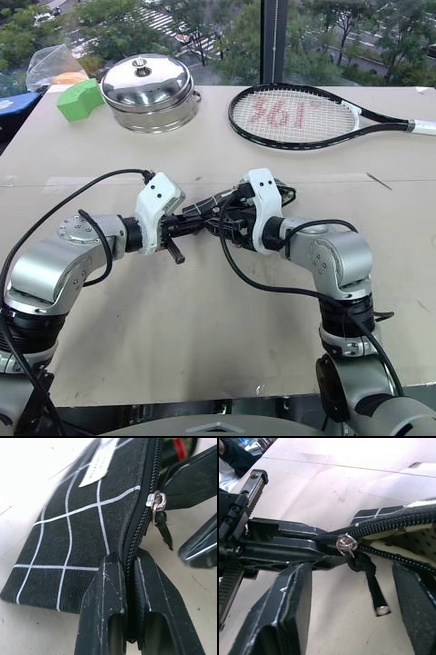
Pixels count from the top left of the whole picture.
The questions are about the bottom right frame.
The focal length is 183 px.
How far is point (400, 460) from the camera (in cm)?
22.6
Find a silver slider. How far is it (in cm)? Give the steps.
Pixel: (345, 543)
Edge pixels: (336, 541), (356, 547)
Apparent span = √((356 - 336)² + (547 - 541)²) = 21 px
Actual span ≈ 1.1 cm
Depth = focal length · actual span / apparent span = 183 · 1.1 / 21 = 9.6 cm
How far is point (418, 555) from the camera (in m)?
0.080
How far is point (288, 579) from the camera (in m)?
0.072
